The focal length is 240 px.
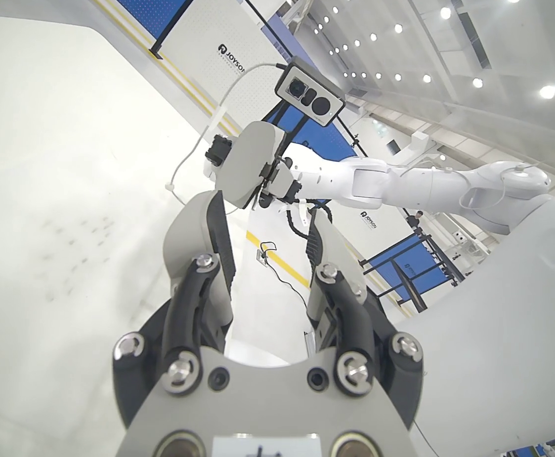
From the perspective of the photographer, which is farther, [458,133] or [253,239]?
[458,133]

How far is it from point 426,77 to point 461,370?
724.0 cm

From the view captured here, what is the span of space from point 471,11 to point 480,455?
20.619ft

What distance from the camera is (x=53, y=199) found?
0.255 meters

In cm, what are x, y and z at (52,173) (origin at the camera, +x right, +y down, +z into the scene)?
(-27.8, -6.7, 26.8)

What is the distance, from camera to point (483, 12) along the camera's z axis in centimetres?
351.9

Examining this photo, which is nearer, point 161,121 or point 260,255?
point 161,121

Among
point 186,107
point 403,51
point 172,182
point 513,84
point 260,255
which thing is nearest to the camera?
point 172,182

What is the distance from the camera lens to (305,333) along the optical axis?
1871 millimetres

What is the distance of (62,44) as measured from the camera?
1.288ft

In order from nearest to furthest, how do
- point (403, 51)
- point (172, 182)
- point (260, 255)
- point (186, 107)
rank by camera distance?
point (172, 182) → point (260, 255) → point (186, 107) → point (403, 51)

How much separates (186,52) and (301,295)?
3.090 meters

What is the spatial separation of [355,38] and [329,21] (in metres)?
0.865

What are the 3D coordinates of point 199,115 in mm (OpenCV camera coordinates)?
(-980, -1416, 2845)

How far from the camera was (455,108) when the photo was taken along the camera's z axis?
541.4 centimetres

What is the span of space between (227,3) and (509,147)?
6288mm

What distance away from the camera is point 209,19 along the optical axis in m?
2.431

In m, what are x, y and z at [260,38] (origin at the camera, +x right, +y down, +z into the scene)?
(-0.198, -2.188, 2.532)

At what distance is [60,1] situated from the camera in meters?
1.649

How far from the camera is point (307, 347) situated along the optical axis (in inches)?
70.44

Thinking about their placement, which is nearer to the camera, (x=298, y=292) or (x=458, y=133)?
(x=298, y=292)

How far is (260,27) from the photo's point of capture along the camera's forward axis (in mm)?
2590

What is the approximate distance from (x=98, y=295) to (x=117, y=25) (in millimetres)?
3484
